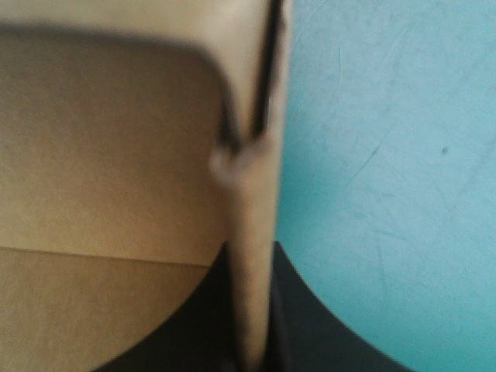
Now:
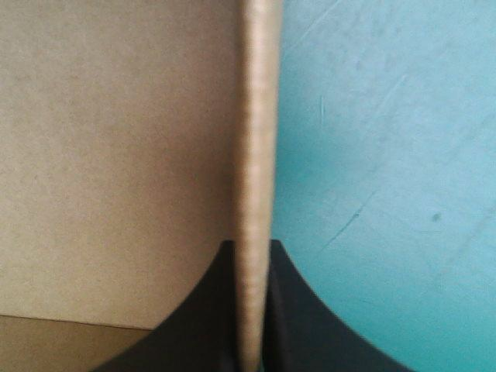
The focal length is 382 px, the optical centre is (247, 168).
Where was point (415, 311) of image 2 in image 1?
[434, 243]
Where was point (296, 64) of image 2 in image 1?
[317, 25]
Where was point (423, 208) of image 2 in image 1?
[432, 143]
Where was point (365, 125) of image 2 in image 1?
[376, 72]
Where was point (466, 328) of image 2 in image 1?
[485, 258]
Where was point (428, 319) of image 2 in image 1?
[448, 251]
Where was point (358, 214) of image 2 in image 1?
[376, 151]
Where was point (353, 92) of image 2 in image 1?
[365, 45]
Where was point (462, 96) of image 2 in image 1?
[454, 43]
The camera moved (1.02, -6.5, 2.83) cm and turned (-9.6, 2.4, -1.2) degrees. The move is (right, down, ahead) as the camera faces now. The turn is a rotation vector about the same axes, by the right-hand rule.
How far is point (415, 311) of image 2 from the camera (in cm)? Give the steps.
In image 1: (434, 243)
Lens distortion: small
Corrected for the turn = (434, 243) rotated by (9.6, -2.4, 1.2) degrees = (410, 181)
Parallax in y = 181 - 311 = -130 px
Pixels from centre = 181 - 168 = 13 px
Depth = (focal length * move down - pixels from centre * move ahead) / parallax = (382 * (-6.5) - 13 * 2.83) / (-130) = (-2483 - 36.79) / (-130) = -2519.79 / (-130) = 19.4 cm
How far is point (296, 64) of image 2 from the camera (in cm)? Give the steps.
In image 1: (317, 25)
Lens distortion: small
Corrected for the turn = (317, 25) rotated by (9.6, -2.4, 1.2) degrees = (309, -51)
Parallax in y = -51 - 64 = -115 px
Pixels from centre = -51 - 168 = -219 px
Depth = (focal length * move down - pixels from centre * move ahead) / parallax = (382 * (-6.5) - (-219) * 2.83) / (-115) = (-2483 - (-619.77)) / (-115) = -1863.23 / (-115) = 16.2 cm
